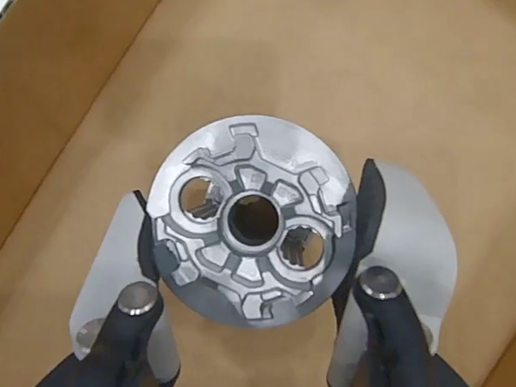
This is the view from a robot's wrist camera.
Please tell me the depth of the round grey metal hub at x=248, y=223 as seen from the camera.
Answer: About 10.7 cm
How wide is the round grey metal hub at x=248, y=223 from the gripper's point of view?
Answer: About 5.2 cm
